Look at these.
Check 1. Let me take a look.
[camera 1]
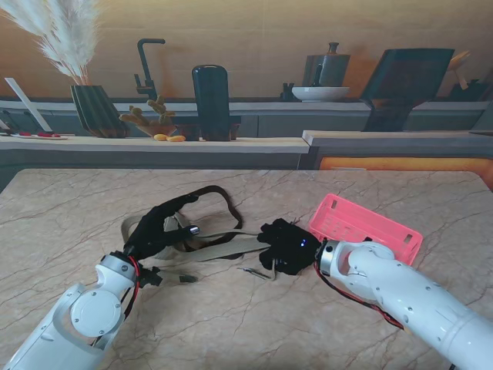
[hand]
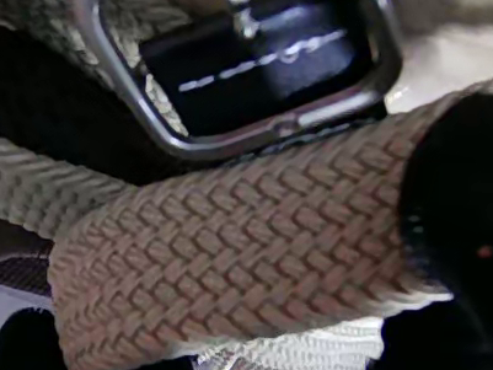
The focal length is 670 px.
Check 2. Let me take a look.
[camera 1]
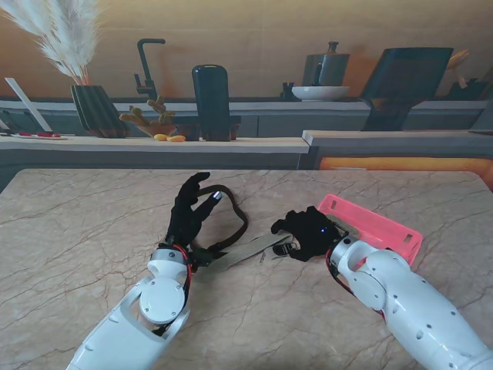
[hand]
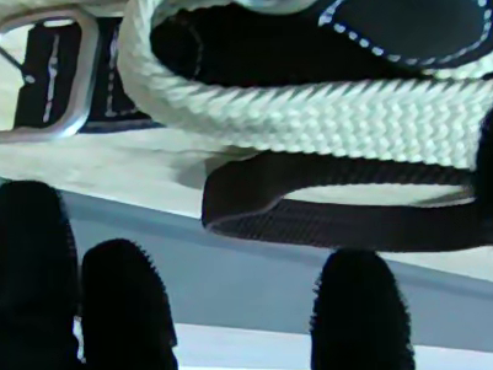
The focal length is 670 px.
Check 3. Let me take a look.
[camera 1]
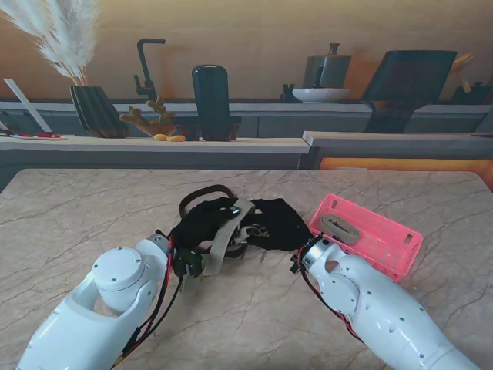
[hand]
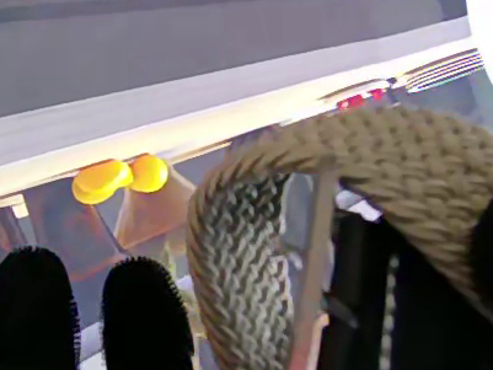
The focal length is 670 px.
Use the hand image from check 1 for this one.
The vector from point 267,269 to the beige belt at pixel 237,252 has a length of 5 millimetres.
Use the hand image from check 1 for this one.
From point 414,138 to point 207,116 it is 34 millimetres.
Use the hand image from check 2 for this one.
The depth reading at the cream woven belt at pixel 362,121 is 165 millimetres.
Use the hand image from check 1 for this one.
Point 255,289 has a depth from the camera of 107 millimetres.
